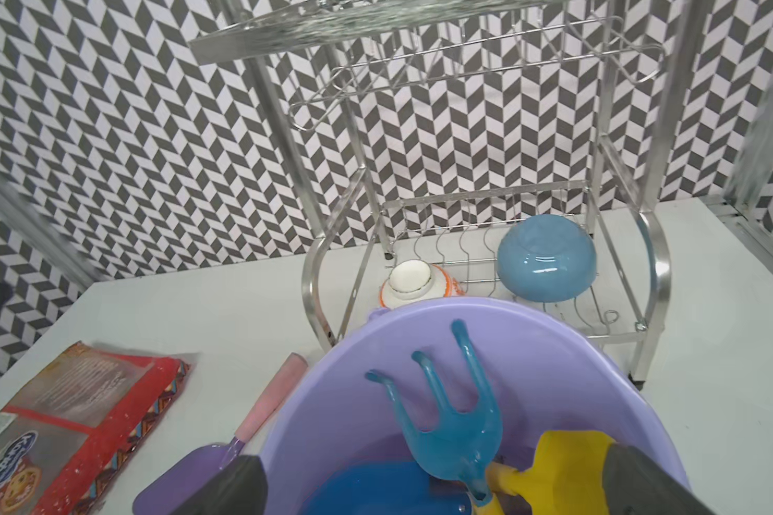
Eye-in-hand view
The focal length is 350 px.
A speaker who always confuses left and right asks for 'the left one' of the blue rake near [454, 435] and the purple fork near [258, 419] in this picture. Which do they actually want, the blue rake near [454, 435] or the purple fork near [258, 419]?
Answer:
the blue rake
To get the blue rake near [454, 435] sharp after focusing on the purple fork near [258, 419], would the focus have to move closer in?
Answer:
yes
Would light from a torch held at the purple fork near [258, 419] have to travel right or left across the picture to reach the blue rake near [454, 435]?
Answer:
right
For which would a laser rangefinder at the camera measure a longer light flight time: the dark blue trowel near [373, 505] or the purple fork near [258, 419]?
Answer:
the purple fork
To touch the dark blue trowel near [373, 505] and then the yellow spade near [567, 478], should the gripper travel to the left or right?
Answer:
right
